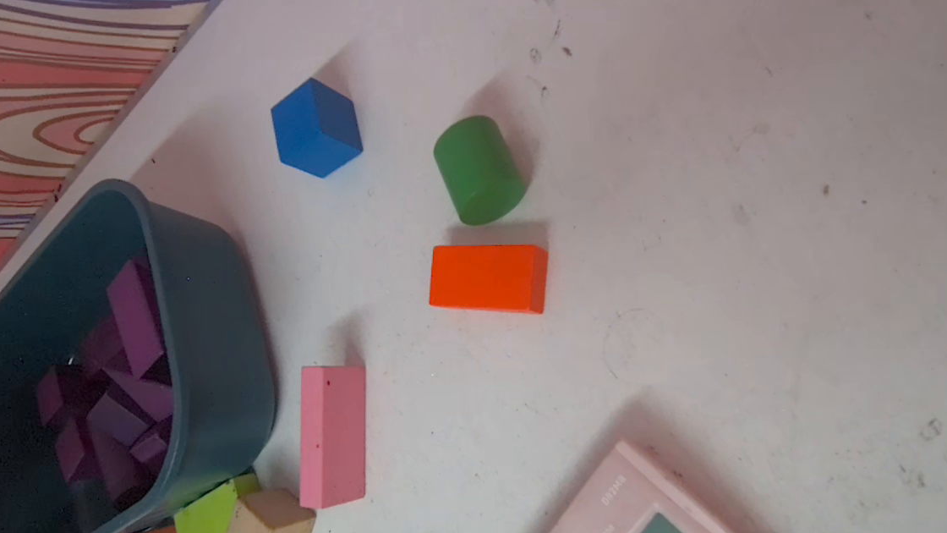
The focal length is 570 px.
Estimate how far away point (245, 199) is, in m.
0.346
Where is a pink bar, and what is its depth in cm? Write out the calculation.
Position in the image: (334, 385)
Opposite edges: (301, 437), (364, 438)
Span in pixels = √((364 - 301)² + (438 - 437)²) = 63 px
Physical span ≈ 3.0 cm
Distance from the camera = focal length × physical span / span in pixels = 570 × 3.0 / 63 = 27.1 cm
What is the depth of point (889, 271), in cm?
18.0
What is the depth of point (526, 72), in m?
0.251
